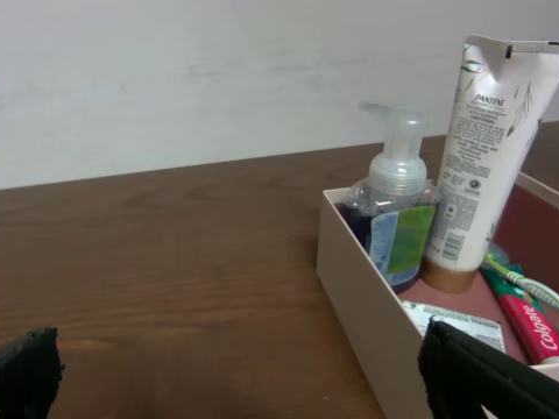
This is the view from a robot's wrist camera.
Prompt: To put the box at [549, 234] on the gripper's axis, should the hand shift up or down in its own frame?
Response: down

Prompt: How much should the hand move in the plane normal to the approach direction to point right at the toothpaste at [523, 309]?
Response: right by 234mm; down by 131mm

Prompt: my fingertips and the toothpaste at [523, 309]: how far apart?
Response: 314mm

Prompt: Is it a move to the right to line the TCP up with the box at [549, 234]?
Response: yes

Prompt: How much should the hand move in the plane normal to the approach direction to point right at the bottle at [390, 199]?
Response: right by 122mm; down by 48mm

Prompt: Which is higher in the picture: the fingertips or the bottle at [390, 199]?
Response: the bottle at [390, 199]

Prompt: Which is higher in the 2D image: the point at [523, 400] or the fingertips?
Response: the fingertips

